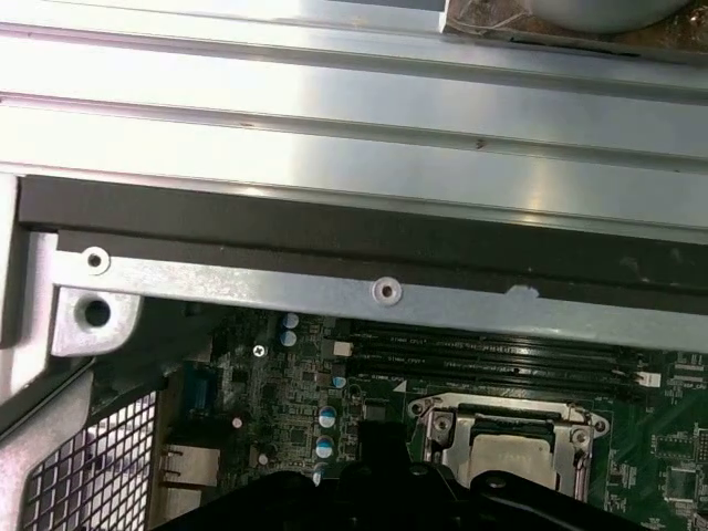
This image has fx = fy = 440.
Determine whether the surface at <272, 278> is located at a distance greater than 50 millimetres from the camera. yes
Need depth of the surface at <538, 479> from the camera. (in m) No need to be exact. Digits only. 0.21
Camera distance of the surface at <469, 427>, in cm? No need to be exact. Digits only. 21
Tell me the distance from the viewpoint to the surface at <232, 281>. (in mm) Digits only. 74
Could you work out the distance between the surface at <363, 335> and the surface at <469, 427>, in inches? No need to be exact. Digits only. 3
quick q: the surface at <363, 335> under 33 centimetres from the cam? yes
